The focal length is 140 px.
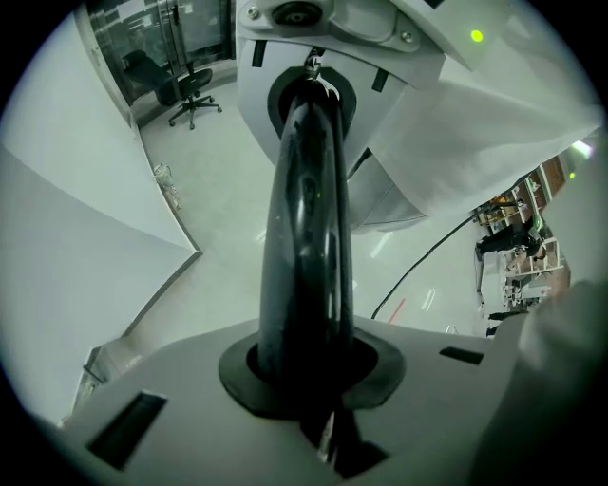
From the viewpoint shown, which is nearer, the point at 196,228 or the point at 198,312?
the point at 198,312

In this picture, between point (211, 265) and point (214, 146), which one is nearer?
point (211, 265)

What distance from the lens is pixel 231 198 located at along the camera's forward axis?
1033 mm

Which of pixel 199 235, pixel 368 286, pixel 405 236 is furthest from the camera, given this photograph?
pixel 405 236

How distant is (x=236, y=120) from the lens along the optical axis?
123.4 cm

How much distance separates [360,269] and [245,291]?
88.4 centimetres

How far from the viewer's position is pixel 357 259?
1.126 m

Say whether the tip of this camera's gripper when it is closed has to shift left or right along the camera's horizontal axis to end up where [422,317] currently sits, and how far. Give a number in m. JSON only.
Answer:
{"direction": "right", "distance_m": 1.178}

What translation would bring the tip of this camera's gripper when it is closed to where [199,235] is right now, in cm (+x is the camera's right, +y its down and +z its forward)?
(-80.2, -9.1, 80.7)

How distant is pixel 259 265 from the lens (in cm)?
96.6

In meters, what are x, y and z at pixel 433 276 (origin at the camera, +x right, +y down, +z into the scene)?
(1.433, 0.405, 1.287)

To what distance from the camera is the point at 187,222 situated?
91.6 cm

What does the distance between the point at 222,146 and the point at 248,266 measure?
117.8 centimetres

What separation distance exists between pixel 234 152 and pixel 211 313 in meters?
1.368

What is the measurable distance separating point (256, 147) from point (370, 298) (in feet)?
5.572

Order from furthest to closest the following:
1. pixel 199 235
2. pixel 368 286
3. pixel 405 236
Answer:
pixel 405 236 → pixel 368 286 → pixel 199 235

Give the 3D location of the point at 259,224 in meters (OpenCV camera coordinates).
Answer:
(-0.347, -0.123, 1.032)

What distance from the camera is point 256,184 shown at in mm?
1104

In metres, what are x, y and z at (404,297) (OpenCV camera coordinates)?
(0.909, 0.529, 1.139)

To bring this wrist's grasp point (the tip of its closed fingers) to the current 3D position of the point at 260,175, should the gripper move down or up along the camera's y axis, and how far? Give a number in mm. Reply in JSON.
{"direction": "up", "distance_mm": 617}

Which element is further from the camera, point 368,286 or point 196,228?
point 368,286

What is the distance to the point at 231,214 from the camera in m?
1.005

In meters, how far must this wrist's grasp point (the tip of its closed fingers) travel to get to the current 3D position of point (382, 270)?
1.247

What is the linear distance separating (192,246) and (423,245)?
2.121 m

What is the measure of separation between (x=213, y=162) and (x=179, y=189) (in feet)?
1.254

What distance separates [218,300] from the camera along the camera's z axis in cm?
84.7

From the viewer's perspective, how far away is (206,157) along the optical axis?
1070mm
